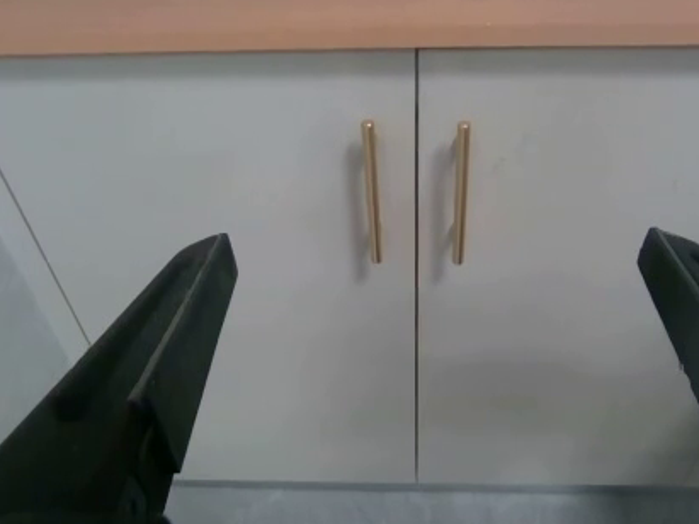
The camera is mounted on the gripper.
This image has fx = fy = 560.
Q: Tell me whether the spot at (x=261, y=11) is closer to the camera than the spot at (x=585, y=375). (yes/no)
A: Yes
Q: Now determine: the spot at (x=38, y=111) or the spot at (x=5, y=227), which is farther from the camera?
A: The spot at (x=5, y=227)
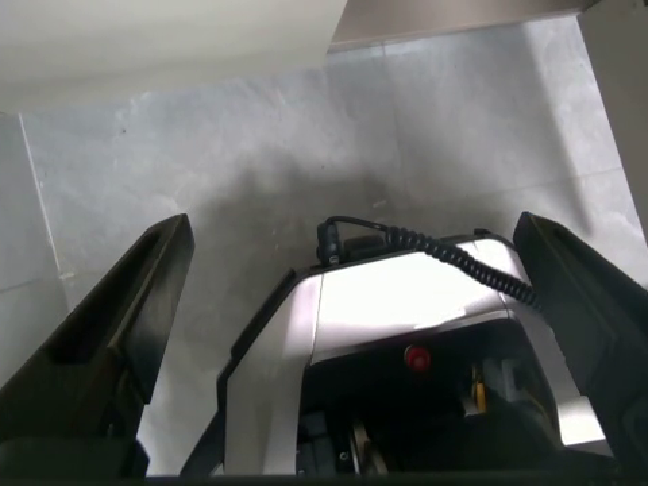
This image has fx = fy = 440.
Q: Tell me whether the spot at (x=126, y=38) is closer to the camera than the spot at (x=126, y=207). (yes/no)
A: Yes
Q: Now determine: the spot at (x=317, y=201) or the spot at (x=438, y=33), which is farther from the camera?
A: The spot at (x=317, y=201)
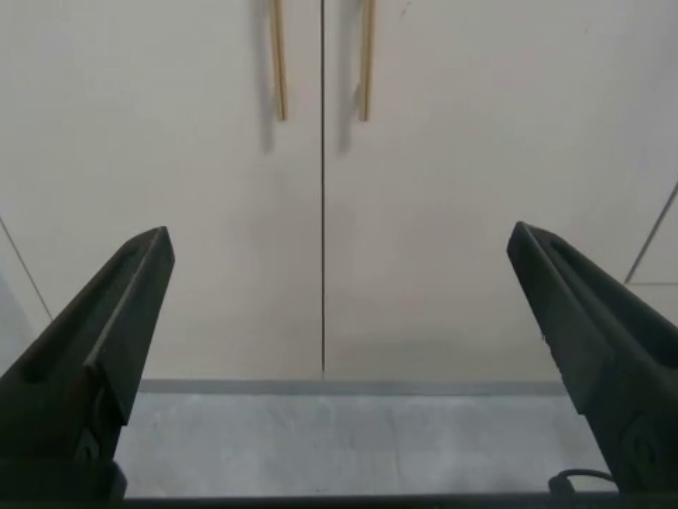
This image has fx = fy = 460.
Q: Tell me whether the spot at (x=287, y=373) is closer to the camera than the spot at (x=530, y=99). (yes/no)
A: No
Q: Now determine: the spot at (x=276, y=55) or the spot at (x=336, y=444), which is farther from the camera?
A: The spot at (x=336, y=444)
